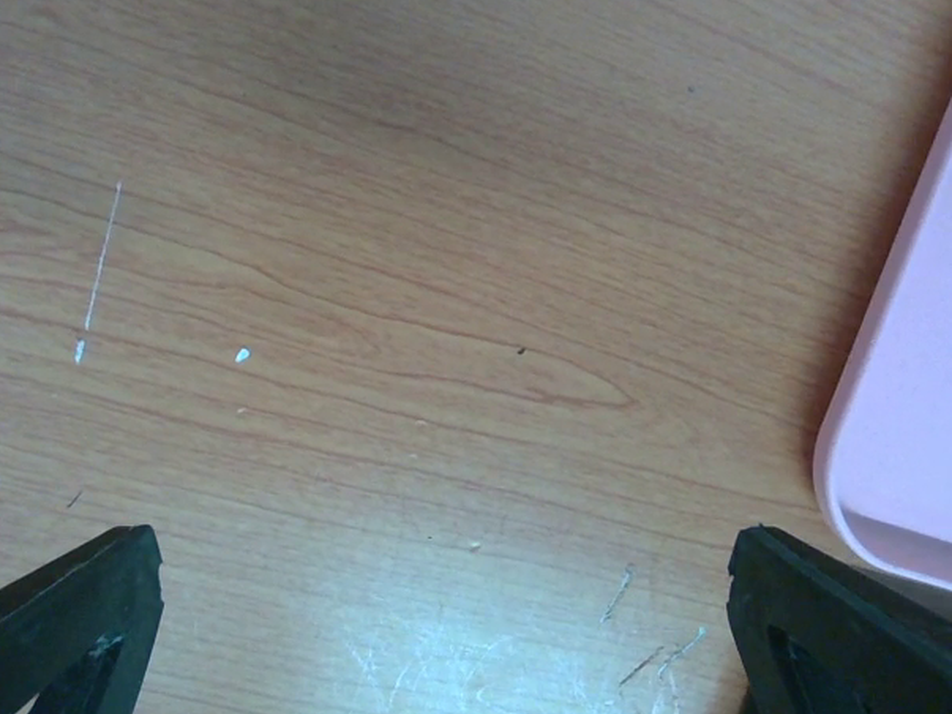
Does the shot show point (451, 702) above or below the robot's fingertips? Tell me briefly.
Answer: In the shot, point (451, 702) is below the robot's fingertips.
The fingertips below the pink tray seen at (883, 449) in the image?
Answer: Yes.
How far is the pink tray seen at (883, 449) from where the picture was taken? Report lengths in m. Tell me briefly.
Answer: Maybe 0.187 m.
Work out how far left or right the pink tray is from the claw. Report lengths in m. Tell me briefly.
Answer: 0.134 m to the right.
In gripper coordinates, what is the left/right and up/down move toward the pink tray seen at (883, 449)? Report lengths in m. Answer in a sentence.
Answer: Go 0.134 m to the right and 0.037 m down.
